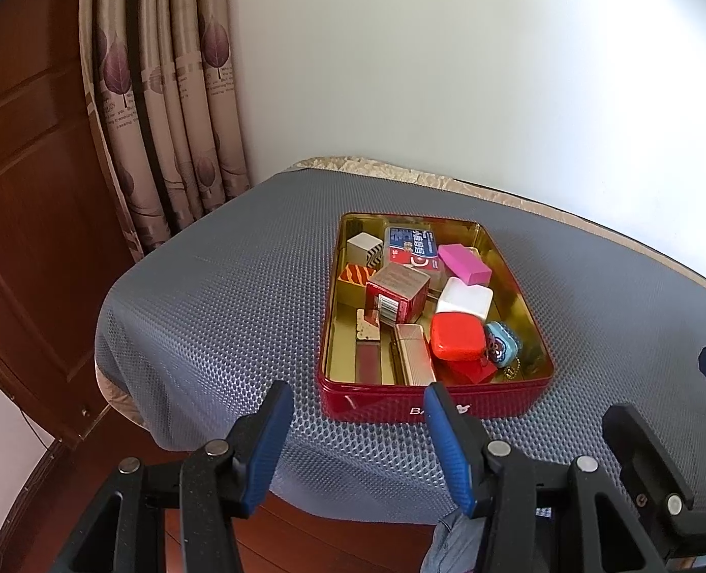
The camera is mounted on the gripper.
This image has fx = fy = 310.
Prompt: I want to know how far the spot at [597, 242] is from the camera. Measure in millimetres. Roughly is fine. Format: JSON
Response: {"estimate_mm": 440}

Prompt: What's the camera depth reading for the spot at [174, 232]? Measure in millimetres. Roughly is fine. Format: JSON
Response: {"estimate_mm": 754}

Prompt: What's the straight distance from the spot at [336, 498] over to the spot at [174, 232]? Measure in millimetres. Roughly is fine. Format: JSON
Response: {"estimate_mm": 765}

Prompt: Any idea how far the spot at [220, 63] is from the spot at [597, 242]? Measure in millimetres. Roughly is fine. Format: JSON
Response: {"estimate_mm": 954}

